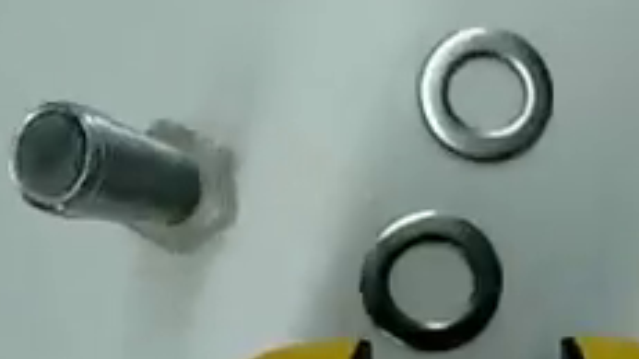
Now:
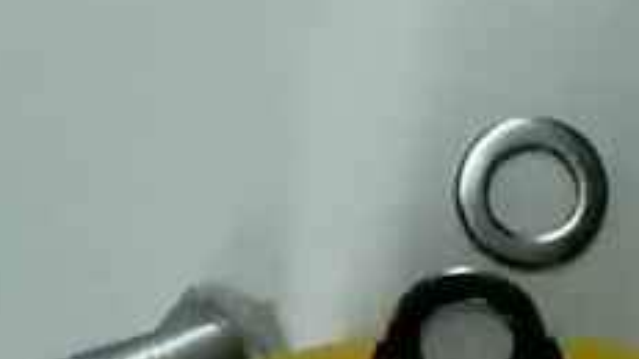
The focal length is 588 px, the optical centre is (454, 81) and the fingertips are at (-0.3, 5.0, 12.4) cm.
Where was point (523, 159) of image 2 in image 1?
[483, 64]
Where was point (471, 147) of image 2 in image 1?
[437, 46]
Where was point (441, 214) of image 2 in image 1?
[403, 98]
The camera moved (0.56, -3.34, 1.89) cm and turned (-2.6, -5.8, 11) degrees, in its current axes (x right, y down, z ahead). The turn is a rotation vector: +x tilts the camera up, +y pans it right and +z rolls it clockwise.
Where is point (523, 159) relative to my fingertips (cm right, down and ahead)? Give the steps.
Same point in image 1: (483, 64)
Lens distortion: small
Corrected for the turn = (483, 64) rotated by (2.6, 5.8, -11) degrees = (537, 26)
Parallax in y = 26 - 159 = -133 px
Pixels from centre = 26 - 81 = -55 px
Depth = (focal length * move down - pixels from centre * move ahead) / parallax = (588 * (-3.34) - (-55) * 1.89) / (-133) = (-1963.92 - (-103.95)) / (-133) = -1859.97 / (-133) = 14.0 cm
Right of the camera = (x - centre x) * depth / focal length = (523 - 454) * 14.0 / 588 = 1.6 cm
Down from the camera = (y - centre y) * depth / focal length = (159 - 81) * 14.0 / 588 = 1.9 cm
From the fingertips = (right, down, depth) - fingertips = (1.6, 1.9, 14.0) - (-0.3, 5.0, 12.4) = (1.9, -3.1, 1.6) cm
Is that point where the fingertips would close? no
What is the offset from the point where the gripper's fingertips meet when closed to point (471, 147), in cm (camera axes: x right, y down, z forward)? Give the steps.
Same point in image 1: (437, 46)
Lens distortion: small
Corrected for the turn = (437, 46) rotated by (2.6, 5.8, -11) degrees = (487, 17)
Parallax in y = 17 - 147 = -130 px
Pixels from centre = 17 - 81 = -64 px
Depth = (focal length * move down - pixels from centre * move ahead) / parallax = (588 * (-3.34) - (-64) * 1.89) / (-130) = (-1963.92 - (-120.96)) / (-130) = -1842.96 / (-130) = 14.2 cm
Right of the camera = (x - centre x) * depth / focal length = (471 - 454) * 14.2 / 588 = 0.4 cm
Down from the camera = (y - centre y) * depth / focal length = (147 - 81) * 14.2 / 588 = 1.6 cm
From the fingertips = (right, down, depth) - fingertips = (0.4, 1.6, 14.2) - (-0.3, 5.0, 12.4) = (0.7, -3.4, 1.8) cm
Is that point where the fingertips would close? no
